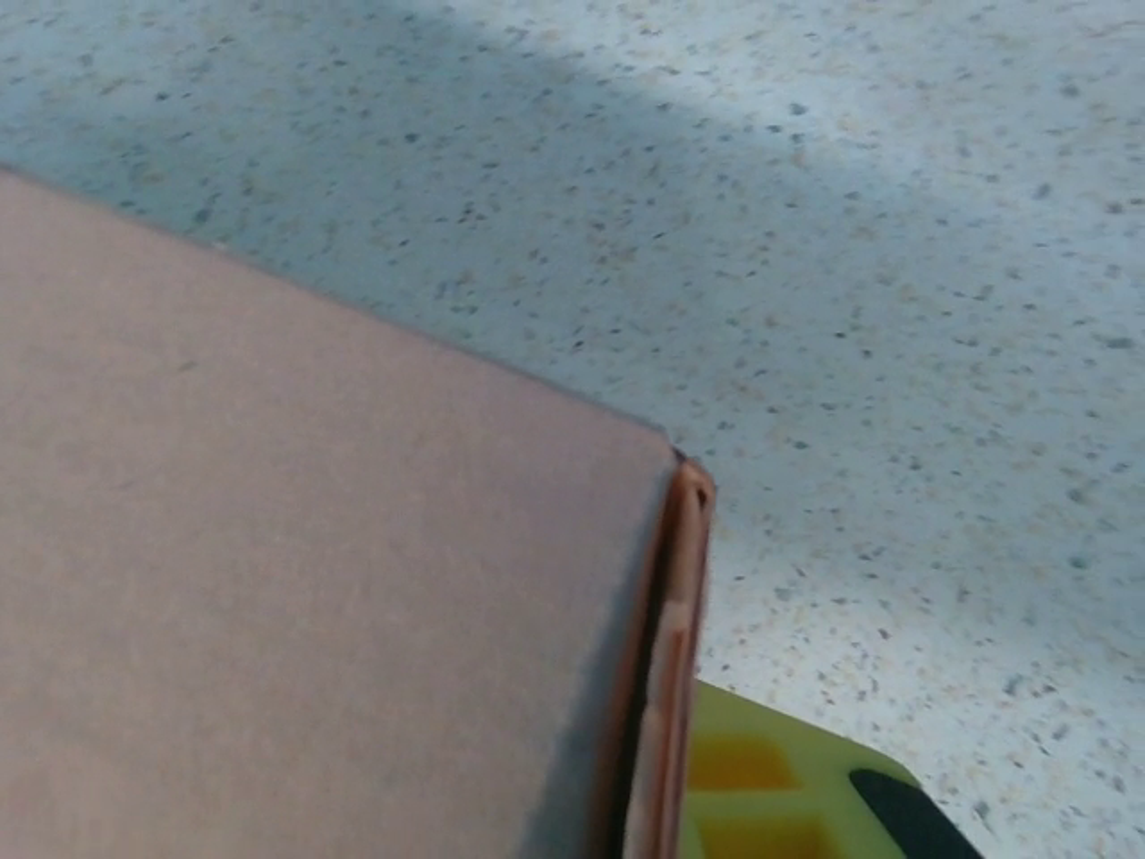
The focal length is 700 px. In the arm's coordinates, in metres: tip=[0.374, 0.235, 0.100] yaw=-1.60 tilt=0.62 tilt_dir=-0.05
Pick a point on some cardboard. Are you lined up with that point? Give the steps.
Cardboard: at (351, 591)
Spot straight below the gripper: (580, 626)
Offset right in the image ~ -0.024 m
Offset up in the image ~ 0.015 m
Image right, in the arm's axes = (cos(yaw), sin(yaw)) = (cos(-1.60), sin(-1.60)) = (-0.029, -1.000)
Image up, in the arm's axes = (-sin(yaw), cos(yaw)) = (1.000, -0.029)
Move = offset right * image right + offset up * image up = -0.024 * (-0.029, -1.000) + 0.015 * (1.000, -0.029) = (0.016, 0.024) m
Goal = tip + move = (0.374, 0.235) + (0.016, 0.024) = (0.390, 0.259) m
Length of the move = sqrt(0.016**2 + 0.024**2) = 0.029 m
Lined up (within 0.02 m)? 0.029 >= 0.02, so no
